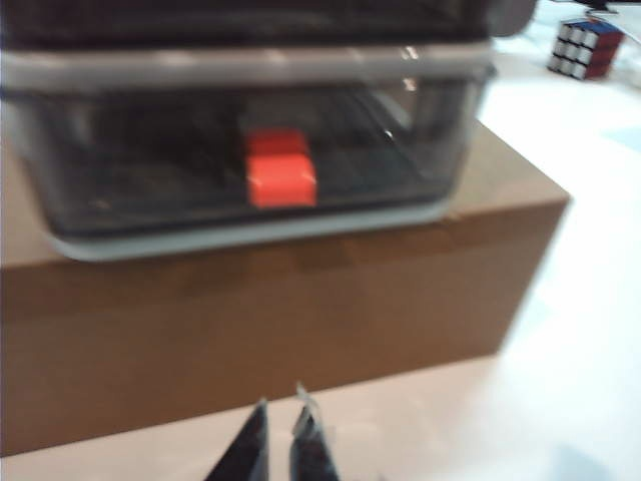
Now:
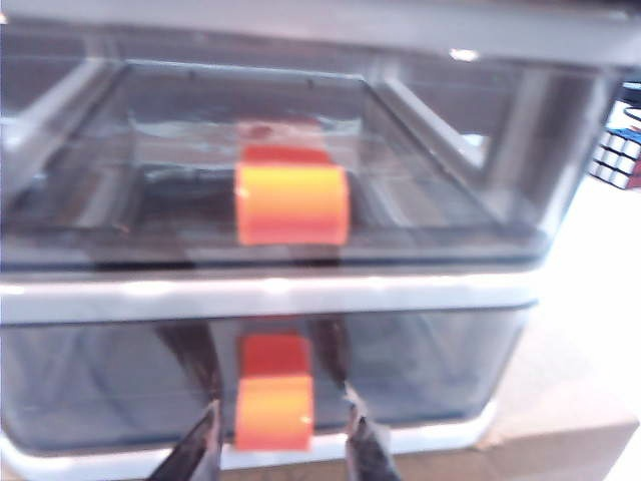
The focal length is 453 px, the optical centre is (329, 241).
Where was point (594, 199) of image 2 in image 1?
[551, 90]
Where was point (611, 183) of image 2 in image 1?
[571, 75]
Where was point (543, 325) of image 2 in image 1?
[496, 149]
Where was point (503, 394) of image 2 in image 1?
[461, 190]
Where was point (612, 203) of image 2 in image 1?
[569, 92]
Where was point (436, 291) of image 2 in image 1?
[399, 61]
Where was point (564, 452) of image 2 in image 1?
[510, 226]
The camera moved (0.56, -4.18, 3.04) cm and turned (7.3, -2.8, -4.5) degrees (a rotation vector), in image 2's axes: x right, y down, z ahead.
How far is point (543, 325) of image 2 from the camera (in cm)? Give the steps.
Match in image 1: (496, 149)
Lens distortion: small
Corrected for the turn = (496, 149) rotated by (-7.3, 2.8, 4.5) degrees = (523, 221)
Disparity in y = 221 - 325 = -104 px
Pixels from centre = 221 - 241 = -20 px
Depth = (focal length * move down - pixels from centre * move ahead) / disparity = (453 * (-4.18) - (-20) * 3.04) / (-104) = (-1893.54 - (-60.8)) / (-104) = -1832.74 / (-104) = 17.6 cm
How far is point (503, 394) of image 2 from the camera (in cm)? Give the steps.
Match in image 1: (461, 190)
Lens distortion: small
Corrected for the turn = (461, 190) rotated by (-7.3, 2.8, 4.5) degrees = (486, 259)
Disparity in y = 259 - 394 = -135 px
Pixels from centre = 259 - 241 = 18 px
Depth = (focal length * move down - pixels from centre * move ahead) / disparity = (453 * (-4.18) - 18 * 3.04) / (-135) = (-1893.54 - 54.72) / (-135) = -1948.26 / (-135) = 14.4 cm
